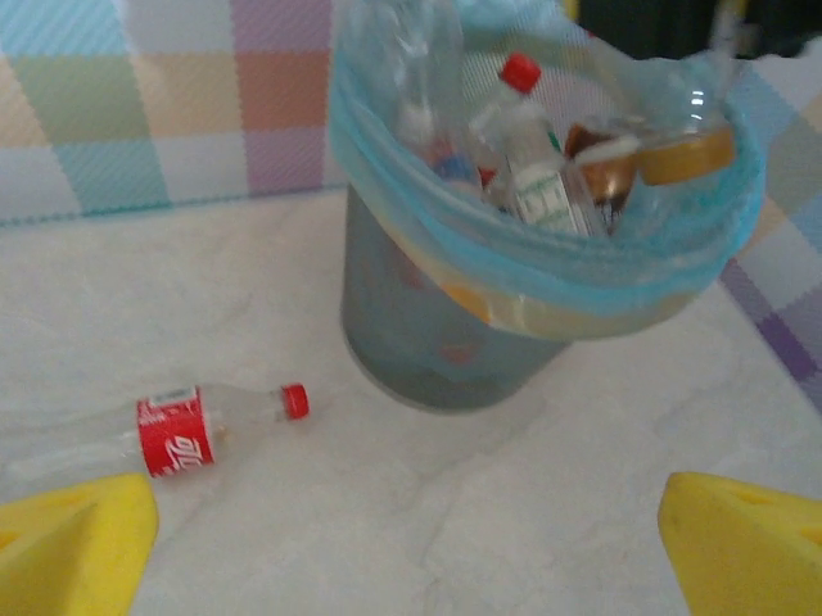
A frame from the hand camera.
**Hey, how wide's the brownish cap at [686, 159]? A rough figure will do.**
2 cm

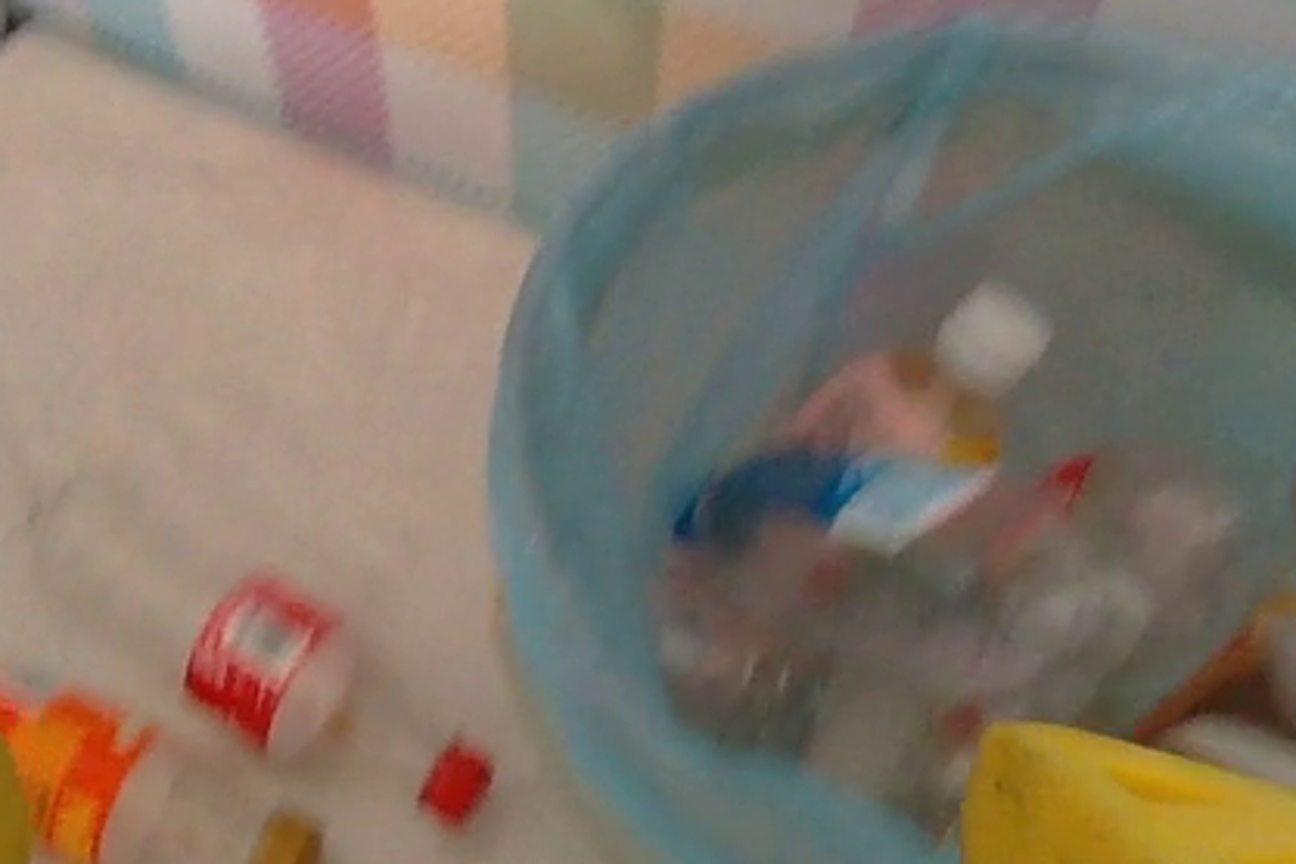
**Hey, how wide's the white cap? A rough figure will do.**
4 cm

